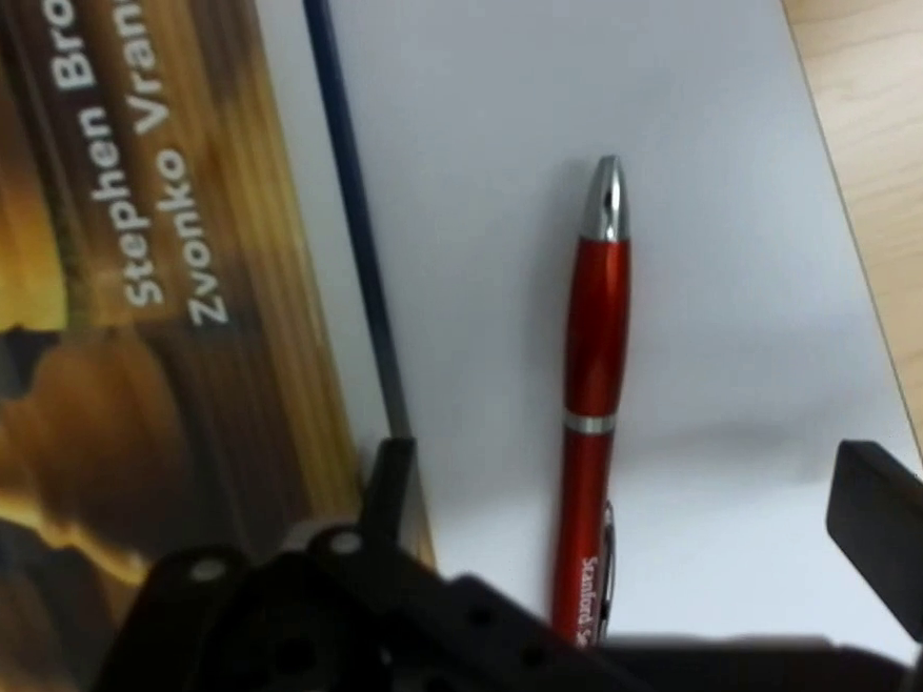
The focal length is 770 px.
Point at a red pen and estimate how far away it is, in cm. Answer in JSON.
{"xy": [601, 290], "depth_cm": 15.7}
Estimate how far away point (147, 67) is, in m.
0.124
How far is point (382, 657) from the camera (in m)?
0.100
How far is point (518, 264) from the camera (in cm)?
16.6
